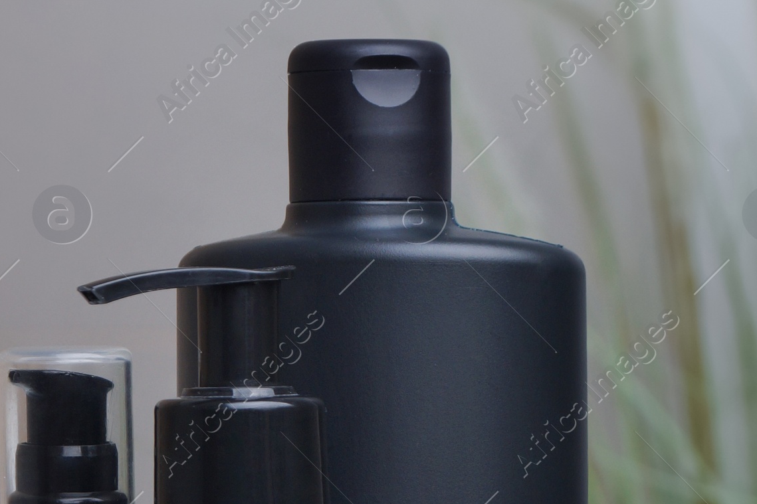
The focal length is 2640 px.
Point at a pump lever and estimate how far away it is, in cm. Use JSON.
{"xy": [178, 281], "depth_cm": 49.5}
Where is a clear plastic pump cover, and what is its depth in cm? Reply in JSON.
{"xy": [64, 472], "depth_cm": 52.9}
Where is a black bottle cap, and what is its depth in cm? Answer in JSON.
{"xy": [231, 406], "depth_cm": 49.3}
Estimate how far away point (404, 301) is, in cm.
52.7
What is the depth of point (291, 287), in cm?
53.1
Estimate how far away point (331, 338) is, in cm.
52.8
